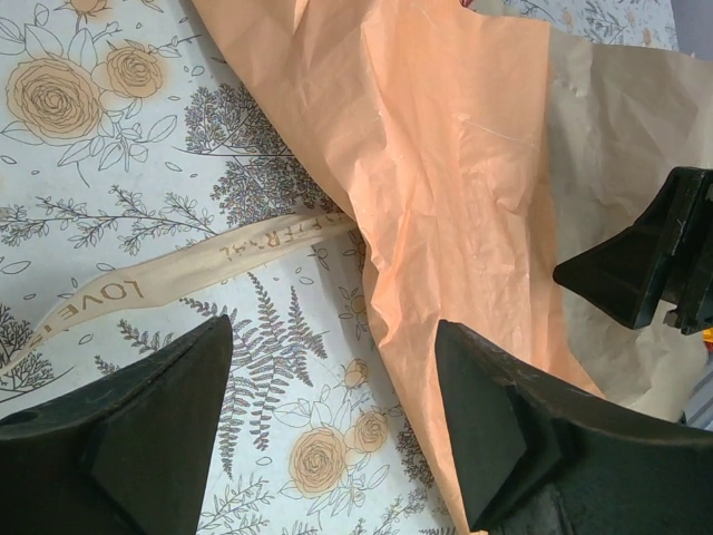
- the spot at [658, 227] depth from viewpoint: 11.4 inches
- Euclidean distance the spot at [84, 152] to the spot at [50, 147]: 0.5 inches
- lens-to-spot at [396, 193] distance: 9.8 inches
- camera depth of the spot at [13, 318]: 8.0 inches
